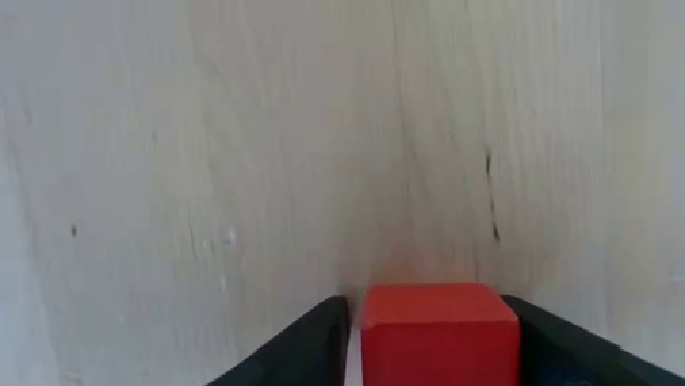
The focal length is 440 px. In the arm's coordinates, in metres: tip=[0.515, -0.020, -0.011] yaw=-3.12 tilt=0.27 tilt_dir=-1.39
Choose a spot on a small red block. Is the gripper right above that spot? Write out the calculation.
Small red block: pixel (439, 373)
Spot straight below the gripper: (429, 315)
Offset right in the image ≈ 0.000 m
Offset up in the image ≈ -0.002 m
Image right, in the arm's axes = (cos(yaw), sin(yaw)) = (cos(-3.12), sin(-3.12)) = (-1.000, -0.022)
Image up, in the arm's axes = (-sin(yaw), cos(yaw)) = (0.022, -1.000)
Move = offset right × image right + offset up × image up = 0.000 × (-1.000, -0.022) + (-0.002) × (0.022, -1.000) = (0.000, 0.002) m
New position = tip + move = (0.515, -0.020) + (0.000, 0.002) = (0.515, -0.018) m
Distance to move = √(0.000² + 0.002²) = 0.002 m
Lined up (within 0.02 m)? 0.002 < 0.02, so yes
